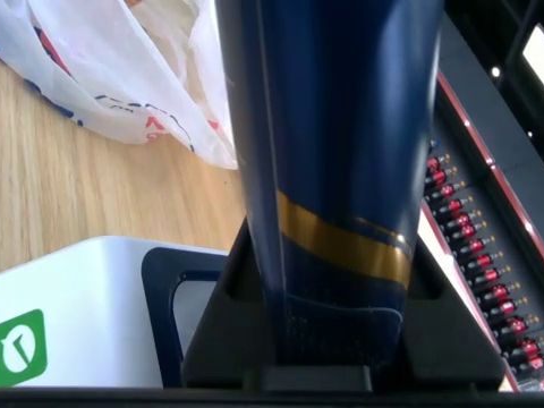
<question>Looking at this photo, what's the depth of the spot at pixel <452, 337>?</question>
<answer>Approximately 6.8 centimetres.</answer>
<question>How far off is the spot at pixel <215, 370> from whoever took this picture?</question>
<answer>Approximately 6.5 centimetres.</answer>
<question>checking depth order, the spot at pixel <418, 312> or the spot at pixel <79, 136> nearer the camera?</question>
<answer>The spot at pixel <418, 312>.</answer>
<question>Which is the more faraway one, the spot at pixel <190, 235> or the scanner at <58, 329>?</question>
<answer>The spot at pixel <190, 235>.</answer>
<question>Given the spot at pixel <203, 95> and the spot at pixel <121, 243>, return the one farther from the camera.</question>
<answer>The spot at pixel <203, 95>.</answer>
